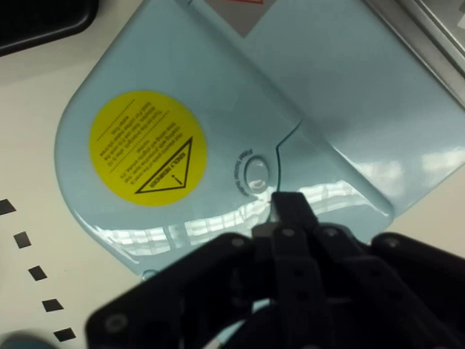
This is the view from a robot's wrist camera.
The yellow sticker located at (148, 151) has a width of 6.4 cm.
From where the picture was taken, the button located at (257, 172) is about 19.6 cm away.
